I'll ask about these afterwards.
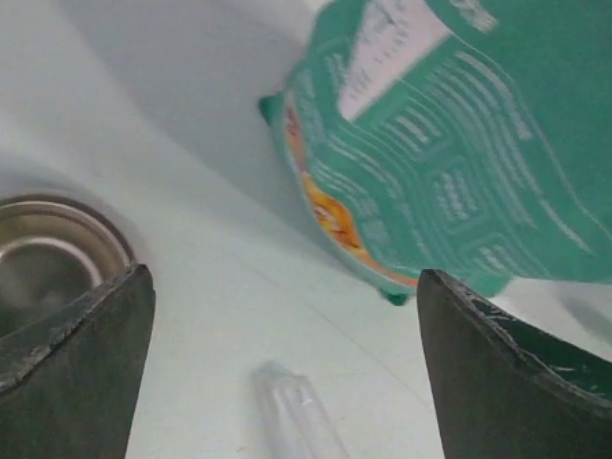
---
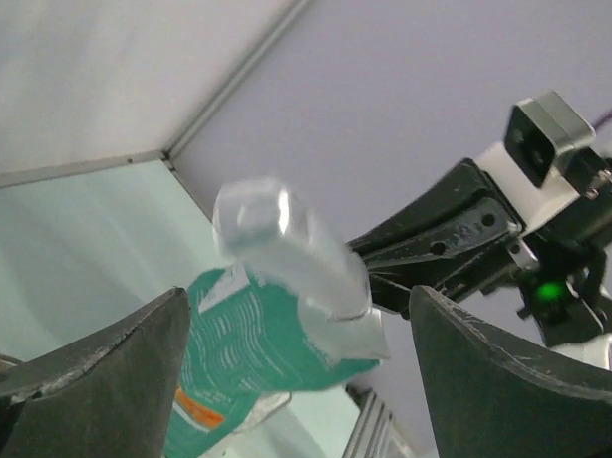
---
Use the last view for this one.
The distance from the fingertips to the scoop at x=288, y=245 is 21 millimeters.
